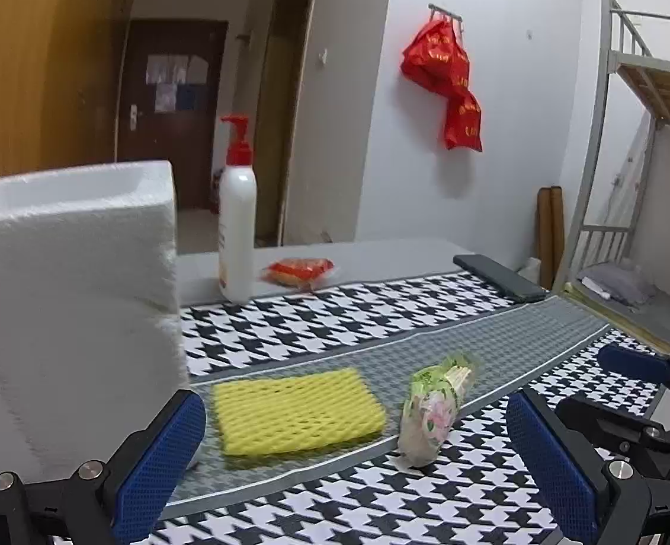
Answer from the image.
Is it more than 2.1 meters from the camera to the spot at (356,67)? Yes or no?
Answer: No.
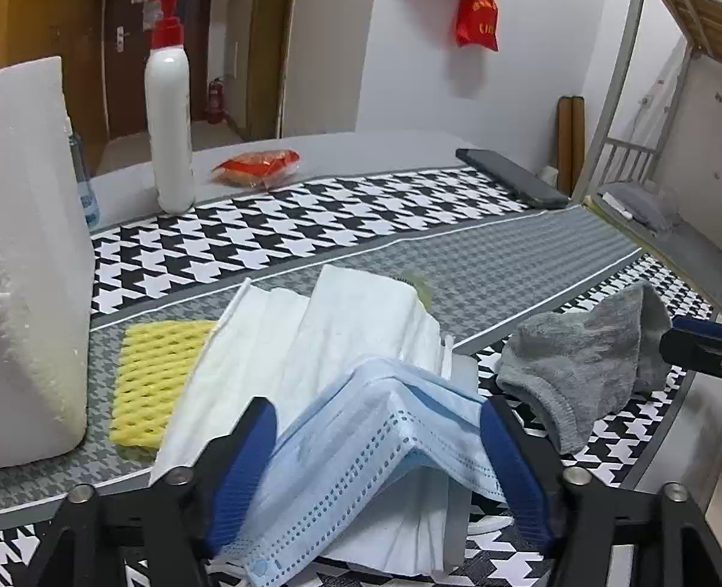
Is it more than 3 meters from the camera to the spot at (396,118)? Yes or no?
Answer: No.
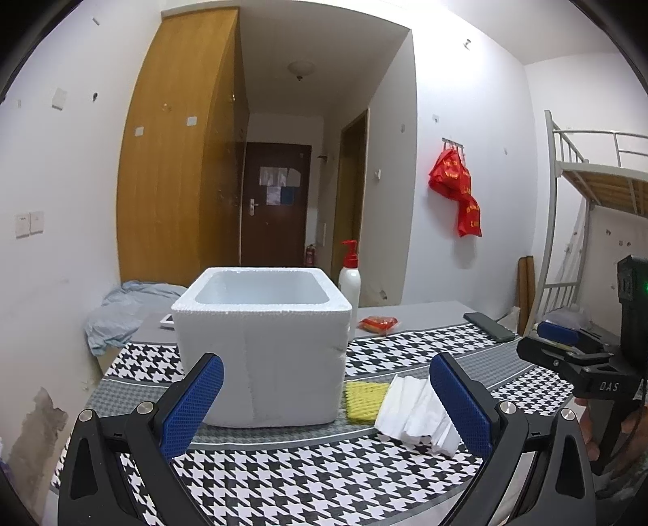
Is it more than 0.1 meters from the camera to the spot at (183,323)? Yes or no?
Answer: Yes.
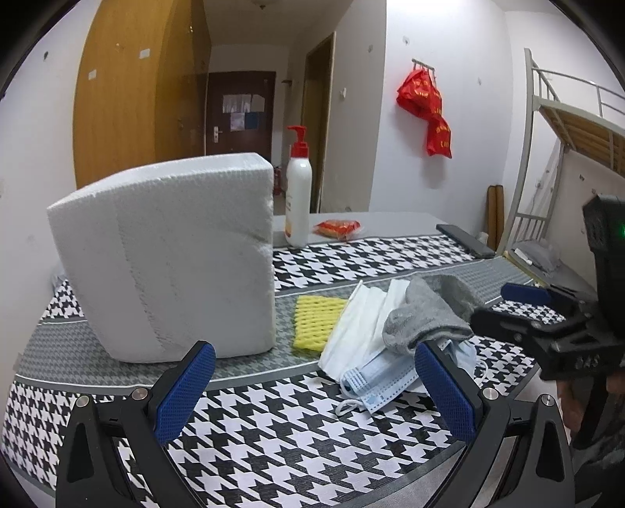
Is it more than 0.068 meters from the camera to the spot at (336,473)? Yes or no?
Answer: Yes.
